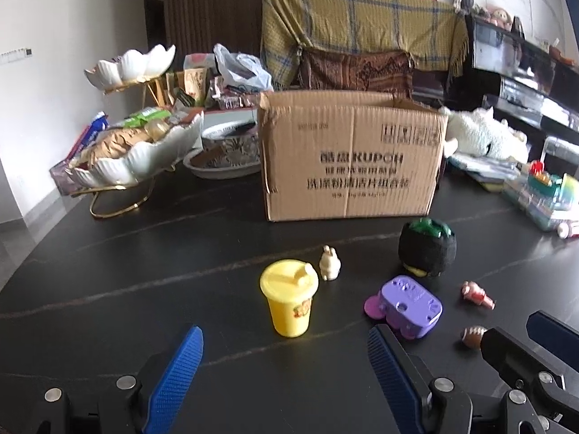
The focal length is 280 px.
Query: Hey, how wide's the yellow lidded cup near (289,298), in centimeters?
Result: 3.8 cm
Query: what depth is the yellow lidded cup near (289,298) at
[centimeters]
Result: 19.1 cm
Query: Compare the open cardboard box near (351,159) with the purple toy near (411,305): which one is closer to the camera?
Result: the purple toy
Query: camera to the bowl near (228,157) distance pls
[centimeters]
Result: 48.3 cm
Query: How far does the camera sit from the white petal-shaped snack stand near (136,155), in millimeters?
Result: 335 mm
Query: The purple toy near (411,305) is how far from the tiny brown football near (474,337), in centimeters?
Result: 6.7 cm
